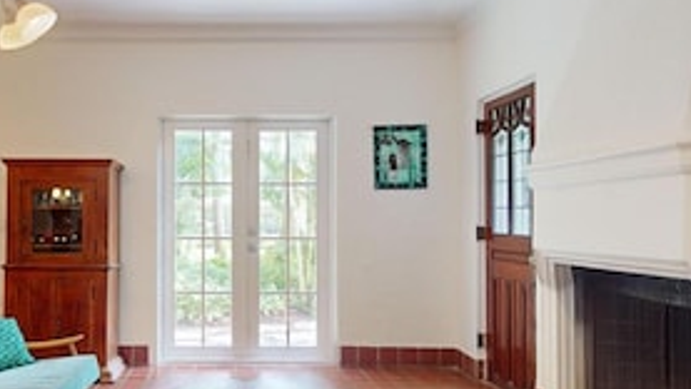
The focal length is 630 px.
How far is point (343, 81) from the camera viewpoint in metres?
5.11

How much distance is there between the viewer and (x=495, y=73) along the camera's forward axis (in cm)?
465

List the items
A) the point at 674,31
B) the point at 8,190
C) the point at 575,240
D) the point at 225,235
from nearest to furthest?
the point at 674,31 < the point at 575,240 < the point at 8,190 < the point at 225,235

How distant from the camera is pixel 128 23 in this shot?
4.67 m

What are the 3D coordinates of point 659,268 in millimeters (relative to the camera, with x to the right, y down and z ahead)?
(1135, 282, 2680)

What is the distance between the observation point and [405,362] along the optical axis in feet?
16.8

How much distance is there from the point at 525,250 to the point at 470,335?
1.01 m

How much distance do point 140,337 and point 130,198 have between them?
1.10m

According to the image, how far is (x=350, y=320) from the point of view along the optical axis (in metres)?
5.08

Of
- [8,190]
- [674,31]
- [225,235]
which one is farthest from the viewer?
[225,235]

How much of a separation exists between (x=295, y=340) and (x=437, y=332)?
1.11 metres

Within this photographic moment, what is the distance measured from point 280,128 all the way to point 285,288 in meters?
1.30

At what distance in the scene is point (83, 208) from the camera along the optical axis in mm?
4335

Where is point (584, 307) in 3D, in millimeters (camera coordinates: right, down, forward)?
(1153, 580, 3509)

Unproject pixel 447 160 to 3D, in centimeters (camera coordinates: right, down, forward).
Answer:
(73, -26, 521)

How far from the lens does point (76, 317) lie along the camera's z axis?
168 inches

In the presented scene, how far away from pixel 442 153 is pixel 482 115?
460 millimetres

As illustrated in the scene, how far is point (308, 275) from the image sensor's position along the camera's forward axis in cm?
517

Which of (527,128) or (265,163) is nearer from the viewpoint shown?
(527,128)

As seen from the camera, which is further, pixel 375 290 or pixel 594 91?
pixel 375 290

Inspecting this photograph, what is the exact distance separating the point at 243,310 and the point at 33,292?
1643 millimetres

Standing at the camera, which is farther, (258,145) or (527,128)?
(258,145)

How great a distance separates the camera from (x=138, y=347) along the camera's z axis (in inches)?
185
